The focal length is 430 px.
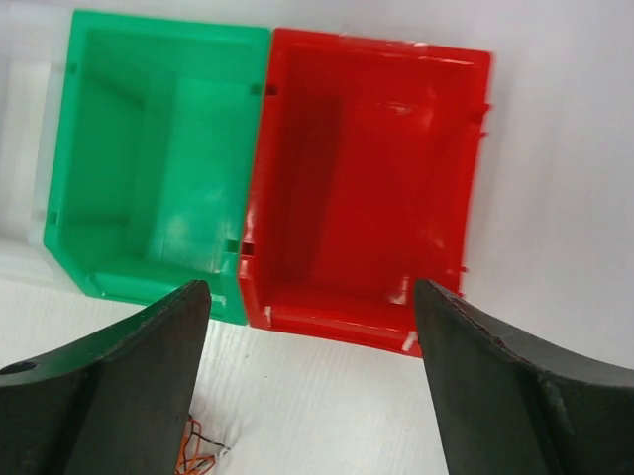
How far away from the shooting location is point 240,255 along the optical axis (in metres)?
0.236

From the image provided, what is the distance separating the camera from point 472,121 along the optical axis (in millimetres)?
226

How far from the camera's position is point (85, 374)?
7.0cm

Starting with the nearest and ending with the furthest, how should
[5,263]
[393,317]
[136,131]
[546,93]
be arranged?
[393,317], [546,93], [136,131], [5,263]

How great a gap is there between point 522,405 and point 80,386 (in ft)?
0.235

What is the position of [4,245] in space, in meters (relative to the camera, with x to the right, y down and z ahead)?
(-0.253, 0.007, 0.341)

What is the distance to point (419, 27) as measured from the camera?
0.989ft

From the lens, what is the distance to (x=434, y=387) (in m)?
0.123

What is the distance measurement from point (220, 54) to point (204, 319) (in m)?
0.188

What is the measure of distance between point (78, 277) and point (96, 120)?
102mm

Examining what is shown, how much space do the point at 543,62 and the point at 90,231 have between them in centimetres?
32.5

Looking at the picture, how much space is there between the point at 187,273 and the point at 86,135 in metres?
0.112

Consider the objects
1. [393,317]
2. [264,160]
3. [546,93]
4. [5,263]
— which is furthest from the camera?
[5,263]

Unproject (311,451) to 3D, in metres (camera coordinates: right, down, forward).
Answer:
(-0.004, 0.159, 0.316)

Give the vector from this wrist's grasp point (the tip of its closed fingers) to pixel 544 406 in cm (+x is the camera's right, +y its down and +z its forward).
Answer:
(3.7, 0.8, -8.5)

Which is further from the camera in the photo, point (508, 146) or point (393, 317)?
point (508, 146)

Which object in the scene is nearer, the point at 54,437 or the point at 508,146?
the point at 54,437

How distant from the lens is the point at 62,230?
0.255m

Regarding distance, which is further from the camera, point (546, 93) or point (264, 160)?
point (546, 93)

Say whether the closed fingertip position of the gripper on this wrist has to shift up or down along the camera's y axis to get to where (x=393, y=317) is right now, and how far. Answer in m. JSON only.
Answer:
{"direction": "down", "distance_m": 0.033}

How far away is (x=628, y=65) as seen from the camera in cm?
28.7

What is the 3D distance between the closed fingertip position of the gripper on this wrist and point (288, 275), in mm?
163

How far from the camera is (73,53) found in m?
0.247

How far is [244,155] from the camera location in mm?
316

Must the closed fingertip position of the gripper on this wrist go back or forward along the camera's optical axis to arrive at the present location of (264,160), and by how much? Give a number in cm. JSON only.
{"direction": "forward", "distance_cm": 8.5}

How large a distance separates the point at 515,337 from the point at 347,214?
0.718ft

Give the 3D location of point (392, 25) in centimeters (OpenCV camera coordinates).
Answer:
(5.4, -15.1, 30.3)
